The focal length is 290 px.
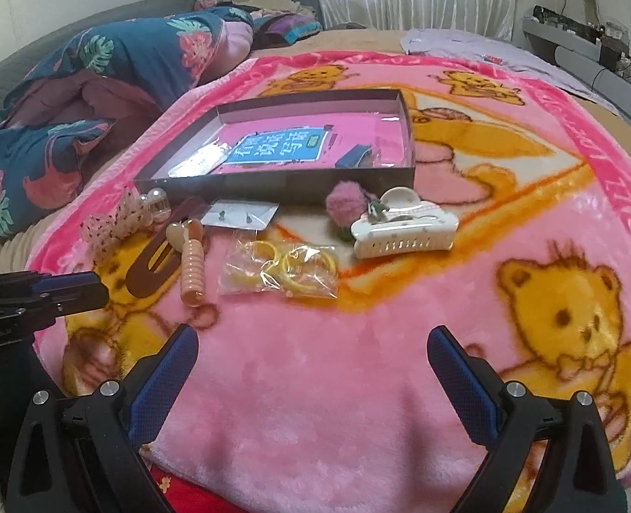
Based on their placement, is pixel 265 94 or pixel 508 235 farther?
pixel 265 94

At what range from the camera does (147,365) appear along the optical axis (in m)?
0.077

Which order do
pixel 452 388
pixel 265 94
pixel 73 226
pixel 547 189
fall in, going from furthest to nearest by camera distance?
pixel 265 94 → pixel 73 226 → pixel 547 189 → pixel 452 388

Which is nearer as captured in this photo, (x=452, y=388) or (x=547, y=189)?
(x=452, y=388)

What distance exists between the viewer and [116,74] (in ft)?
1.301

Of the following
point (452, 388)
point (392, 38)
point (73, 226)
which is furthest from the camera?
point (392, 38)

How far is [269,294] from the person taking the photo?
18.6 centimetres

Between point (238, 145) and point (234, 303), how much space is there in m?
0.249

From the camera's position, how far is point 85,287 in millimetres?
144

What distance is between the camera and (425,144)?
0.990ft

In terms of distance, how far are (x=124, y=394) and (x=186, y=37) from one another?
2.438 ft

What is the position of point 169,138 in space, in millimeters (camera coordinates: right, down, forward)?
(-273, -220, 449)

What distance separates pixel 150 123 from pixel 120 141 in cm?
9.5

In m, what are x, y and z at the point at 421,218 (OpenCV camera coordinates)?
(0.072, -0.026, 0.183)

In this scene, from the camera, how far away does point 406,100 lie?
0.398 metres

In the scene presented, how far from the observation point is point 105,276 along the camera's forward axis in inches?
8.68

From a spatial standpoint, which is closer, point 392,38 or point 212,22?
point 212,22

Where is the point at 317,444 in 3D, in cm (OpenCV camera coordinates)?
(0.1, 10.1, 12.9)

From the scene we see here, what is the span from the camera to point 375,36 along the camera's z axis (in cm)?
99.1

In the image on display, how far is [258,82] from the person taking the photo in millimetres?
588

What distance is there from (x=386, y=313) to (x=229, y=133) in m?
0.360

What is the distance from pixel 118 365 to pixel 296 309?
0.153 metres

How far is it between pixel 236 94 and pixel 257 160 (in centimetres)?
35.3
